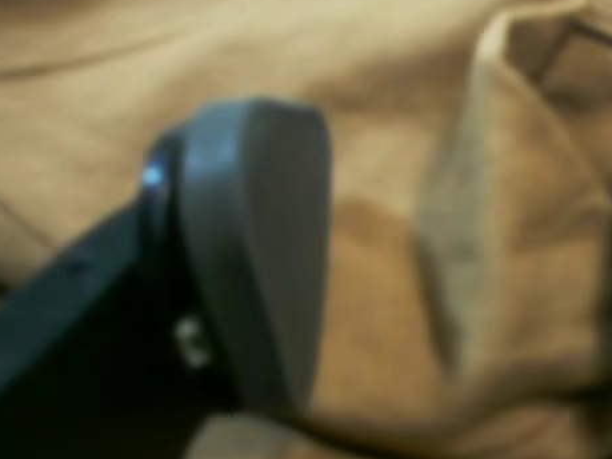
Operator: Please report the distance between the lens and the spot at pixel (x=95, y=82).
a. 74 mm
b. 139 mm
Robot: b.
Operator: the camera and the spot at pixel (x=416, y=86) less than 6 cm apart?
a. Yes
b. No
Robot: b.
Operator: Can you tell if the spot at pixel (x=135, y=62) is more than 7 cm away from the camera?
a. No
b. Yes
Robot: b.
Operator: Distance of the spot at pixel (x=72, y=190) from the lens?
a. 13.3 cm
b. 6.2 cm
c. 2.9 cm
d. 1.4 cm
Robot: a.
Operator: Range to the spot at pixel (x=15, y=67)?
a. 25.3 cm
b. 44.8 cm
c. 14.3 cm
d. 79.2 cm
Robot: c.
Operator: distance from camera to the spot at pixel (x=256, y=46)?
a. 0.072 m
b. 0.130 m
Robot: b.
